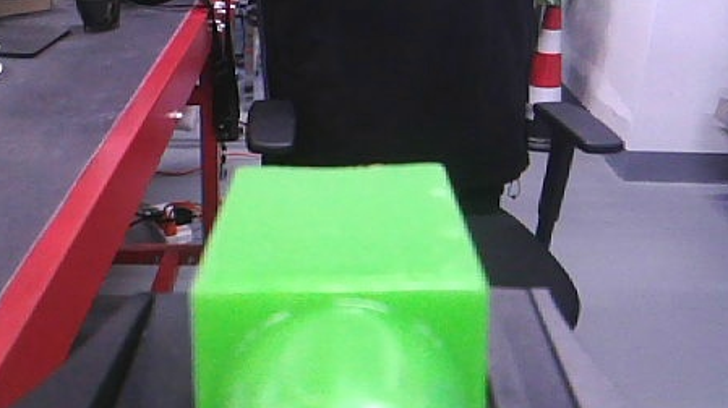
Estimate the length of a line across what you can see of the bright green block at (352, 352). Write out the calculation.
Physical span ≈ 3.1 cm
Endpoints: (193, 352), (487, 352)
Span in the image = 487 - 193 = 294 px
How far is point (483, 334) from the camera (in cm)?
8.5
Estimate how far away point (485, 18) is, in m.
1.454
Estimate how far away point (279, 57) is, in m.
1.601
